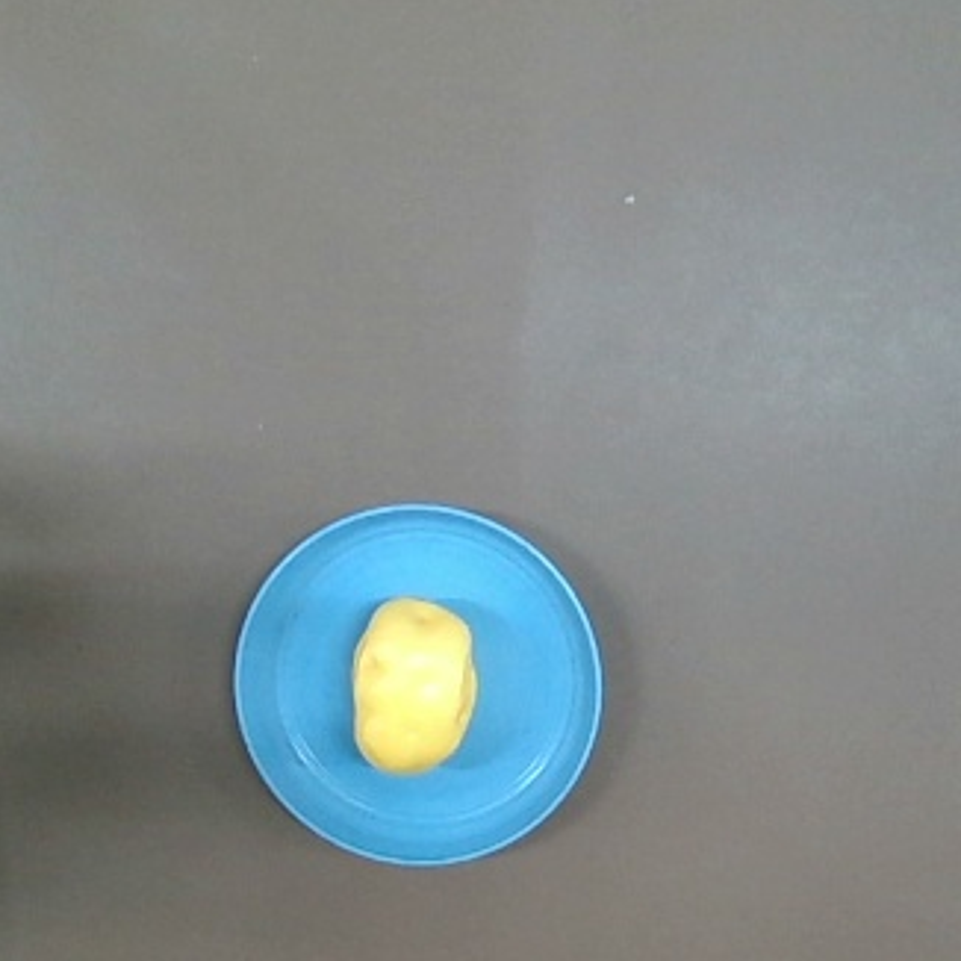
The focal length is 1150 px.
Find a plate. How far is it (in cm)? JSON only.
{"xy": [520, 759], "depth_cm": 63.5}
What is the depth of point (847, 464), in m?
0.622
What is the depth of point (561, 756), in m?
0.629
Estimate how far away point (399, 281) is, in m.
0.611
